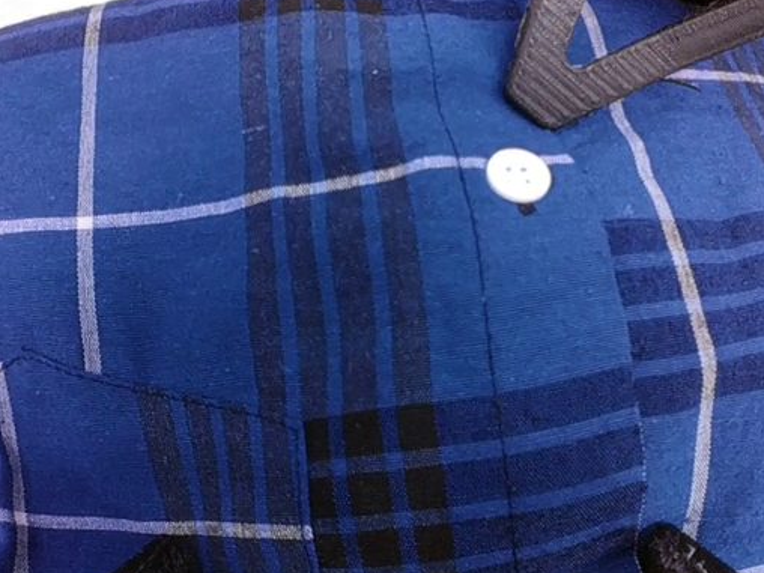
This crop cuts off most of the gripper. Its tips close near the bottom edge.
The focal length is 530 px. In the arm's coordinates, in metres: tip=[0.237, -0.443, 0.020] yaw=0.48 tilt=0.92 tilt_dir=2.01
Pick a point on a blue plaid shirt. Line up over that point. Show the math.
Blue plaid shirt: at (378, 242)
Where the gripper would land: (414, 566)
Offset right in the image ≈ -0.007 m
Offset up in the image ≈ 0.061 m
Image right, in the arm's axes = (cos(yaw), sin(yaw)) = (cos(0.48), sin(0.48)) = (0.887, 0.462)
Image up, in the arm's axes = (-sin(yaw), cos(yaw)) = (-0.462, 0.887)
Move = offset right · image right + offset up · image up = -0.007 · (0.887, 0.462) + 0.061 · (-0.462, 0.887) = (-0.034, 0.051) m
Target = tip + move = (0.237, -0.443) + (-0.034, 0.051) = (0.203, -0.392) m
Length of the move = √((-0.034)² + 0.051²) = 0.061 m
Lined up before the move (within 0.02 m)? 0.061 ≥ 0.02, so no
